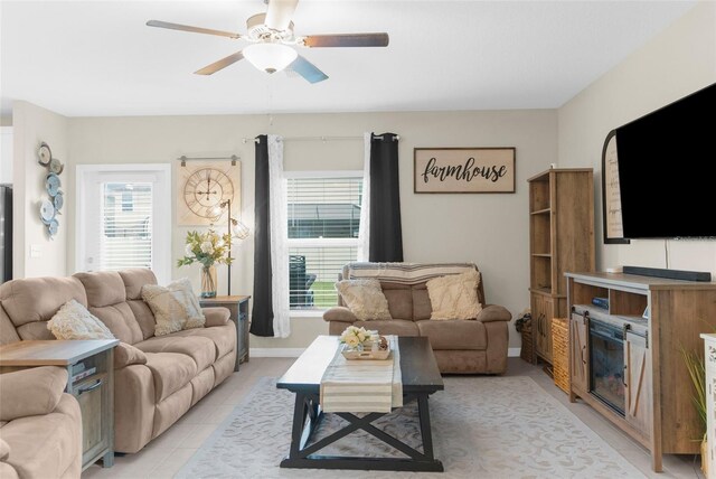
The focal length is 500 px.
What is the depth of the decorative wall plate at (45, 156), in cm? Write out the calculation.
Endpoints: (43, 141), (45, 167)
True size ~ 27.9 cm
Size in the image = sqrt((45 - 43)**2 + (167 - 141)**2) = 26 px
Distance from the camera = focal length * true size / size in the image = 500 * 27.9 / 26 = 536.5 cm
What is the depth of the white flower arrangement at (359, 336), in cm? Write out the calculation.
Endpoints: (340, 333), (378, 341)
True size ~ 24.8 cm
Size in the image = sqrt((378 - 340)**2 + (341 - 333)**2) = 39 px
Distance from the camera = focal length * true size / size in the image = 500 * 24.8 / 39 = 317.9 cm
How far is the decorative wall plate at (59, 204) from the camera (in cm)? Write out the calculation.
Endpoints: (59, 191), (59, 214)
True size ~ 25.8 cm
Size in the image = 214 - 191 = 23 px
Distance from the camera = focal length * true size / size in the image = 500 * 25.8 / 23 = 560.9 cm
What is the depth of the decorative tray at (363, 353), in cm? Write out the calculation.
Endpoints: (342, 354), (390, 353)
True size ~ 30.7 cm
Size in the image = sqrt((390 - 342)**2 + (354 - 353)**2) = 48 px
Distance from the camera = focal length * true size / size in the image = 500 * 30.7 / 48 = 319.8 cm
